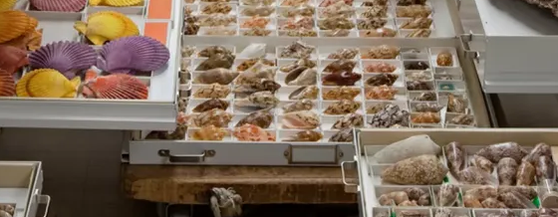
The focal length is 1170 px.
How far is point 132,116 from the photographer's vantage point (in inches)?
129

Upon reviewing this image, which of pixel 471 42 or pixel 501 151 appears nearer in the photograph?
pixel 501 151

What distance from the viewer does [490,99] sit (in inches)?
166

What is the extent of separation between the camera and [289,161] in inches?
142

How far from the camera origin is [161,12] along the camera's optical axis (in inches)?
152

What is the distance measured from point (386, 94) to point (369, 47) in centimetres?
32

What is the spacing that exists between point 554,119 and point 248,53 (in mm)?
1186

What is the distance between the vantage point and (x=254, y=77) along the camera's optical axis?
3966 millimetres

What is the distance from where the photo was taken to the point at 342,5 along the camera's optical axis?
4455mm

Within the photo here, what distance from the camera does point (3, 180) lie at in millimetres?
3102

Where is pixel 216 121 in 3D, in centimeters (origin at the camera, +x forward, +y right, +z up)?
(375, -20, -4)

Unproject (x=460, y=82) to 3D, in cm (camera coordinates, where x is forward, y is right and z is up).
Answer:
(402, 62, 9)

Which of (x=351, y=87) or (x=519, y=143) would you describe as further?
(x=351, y=87)

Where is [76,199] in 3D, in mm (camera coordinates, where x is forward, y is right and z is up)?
(3990, -696, -313)

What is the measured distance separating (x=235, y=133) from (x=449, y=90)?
30.7 inches

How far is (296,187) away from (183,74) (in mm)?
588

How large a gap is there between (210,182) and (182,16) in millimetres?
624

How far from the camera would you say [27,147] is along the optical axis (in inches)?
167

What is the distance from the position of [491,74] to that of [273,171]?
0.72 metres

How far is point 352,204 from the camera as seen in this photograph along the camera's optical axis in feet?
12.3
